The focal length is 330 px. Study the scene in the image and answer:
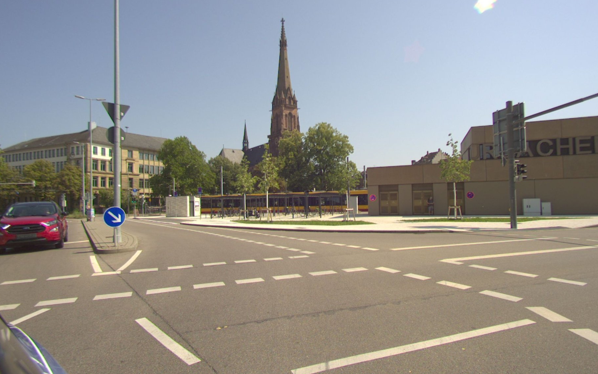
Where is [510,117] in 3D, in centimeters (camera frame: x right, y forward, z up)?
(1053, 1632, 334)

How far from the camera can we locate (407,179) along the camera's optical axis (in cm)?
3022

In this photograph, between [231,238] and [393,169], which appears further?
[393,169]

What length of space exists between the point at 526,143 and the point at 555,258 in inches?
432

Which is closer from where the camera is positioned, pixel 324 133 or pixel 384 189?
pixel 384 189

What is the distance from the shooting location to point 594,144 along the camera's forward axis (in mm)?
25551

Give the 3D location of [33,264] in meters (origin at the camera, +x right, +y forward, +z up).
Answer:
(-6.08, 7.53, -1.73)

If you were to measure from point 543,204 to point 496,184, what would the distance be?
11.7 ft

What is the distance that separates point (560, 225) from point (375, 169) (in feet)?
52.6

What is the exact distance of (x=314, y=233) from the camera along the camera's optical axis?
14863mm

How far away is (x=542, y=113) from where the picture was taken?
14.7 m

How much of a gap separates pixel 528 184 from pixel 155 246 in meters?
28.7

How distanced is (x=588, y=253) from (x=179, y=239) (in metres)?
12.5

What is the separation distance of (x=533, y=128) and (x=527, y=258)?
2464 cm

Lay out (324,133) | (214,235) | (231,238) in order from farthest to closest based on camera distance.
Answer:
(324,133) → (214,235) → (231,238)

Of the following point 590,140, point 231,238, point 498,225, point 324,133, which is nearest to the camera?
point 231,238

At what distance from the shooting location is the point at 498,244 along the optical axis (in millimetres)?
9452

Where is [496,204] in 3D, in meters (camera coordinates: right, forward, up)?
(16.65, 27.63, -1.46)

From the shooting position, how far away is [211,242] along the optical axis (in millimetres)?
11362

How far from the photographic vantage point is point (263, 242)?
1130 cm

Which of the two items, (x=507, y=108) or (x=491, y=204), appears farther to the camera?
(x=491, y=204)

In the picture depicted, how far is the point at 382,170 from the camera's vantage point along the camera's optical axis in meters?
31.0

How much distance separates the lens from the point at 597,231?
13.3m
